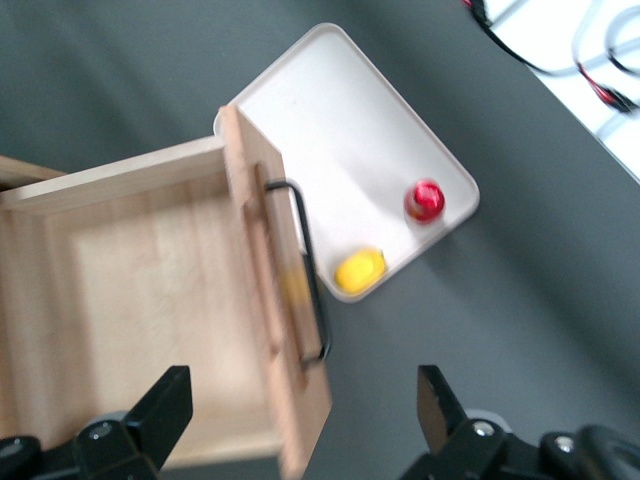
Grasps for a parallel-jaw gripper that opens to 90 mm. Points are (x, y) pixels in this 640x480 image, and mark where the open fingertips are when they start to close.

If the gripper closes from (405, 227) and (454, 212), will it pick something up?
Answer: No

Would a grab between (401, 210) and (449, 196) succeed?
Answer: Yes

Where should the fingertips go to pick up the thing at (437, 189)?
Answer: [[400, 189], [448, 219]]

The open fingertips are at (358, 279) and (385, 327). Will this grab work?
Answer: No

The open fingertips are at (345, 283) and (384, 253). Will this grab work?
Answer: No

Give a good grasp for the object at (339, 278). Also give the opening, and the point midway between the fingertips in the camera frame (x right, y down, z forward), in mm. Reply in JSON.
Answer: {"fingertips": [[347, 251], [375, 289]], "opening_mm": 72, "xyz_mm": [57, 46, 597]}

